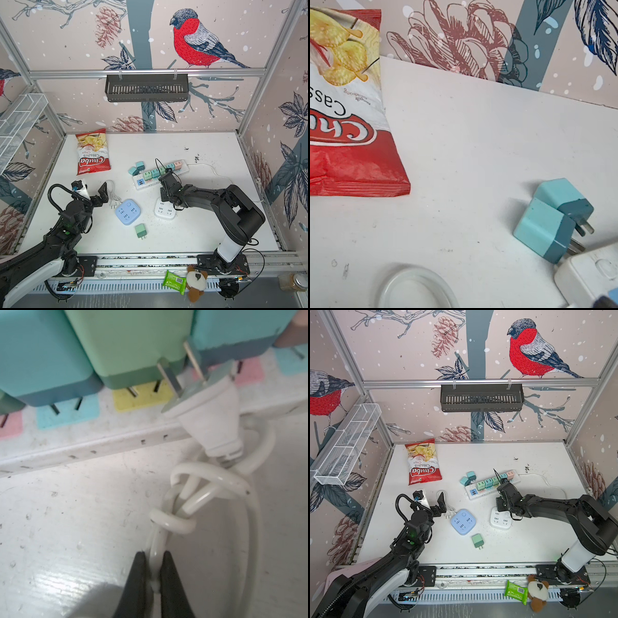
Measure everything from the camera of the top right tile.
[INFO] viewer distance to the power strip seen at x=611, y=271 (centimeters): 28.1
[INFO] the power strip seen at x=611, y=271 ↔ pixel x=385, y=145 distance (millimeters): 225
